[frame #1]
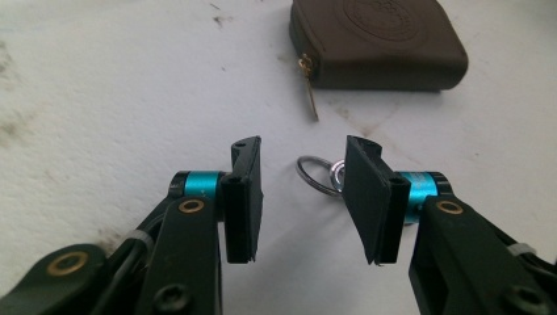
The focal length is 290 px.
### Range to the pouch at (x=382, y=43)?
15.9 cm.

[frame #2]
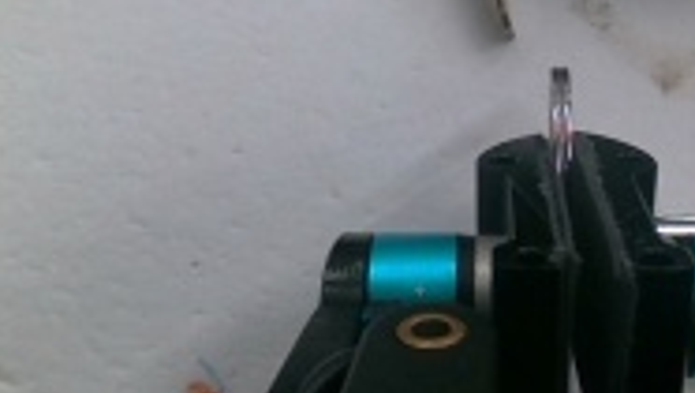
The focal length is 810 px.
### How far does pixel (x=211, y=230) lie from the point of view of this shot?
11.2 cm.

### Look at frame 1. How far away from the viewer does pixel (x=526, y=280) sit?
4.9 cm.

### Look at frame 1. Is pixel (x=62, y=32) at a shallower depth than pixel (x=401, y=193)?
No.

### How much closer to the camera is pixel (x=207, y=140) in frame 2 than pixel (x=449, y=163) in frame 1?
4.3 cm.

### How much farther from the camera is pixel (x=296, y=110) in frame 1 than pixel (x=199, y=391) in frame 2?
5.5 cm.

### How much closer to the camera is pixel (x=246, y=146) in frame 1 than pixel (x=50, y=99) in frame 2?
2.2 cm.

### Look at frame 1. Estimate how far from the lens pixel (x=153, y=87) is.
14.6 cm.

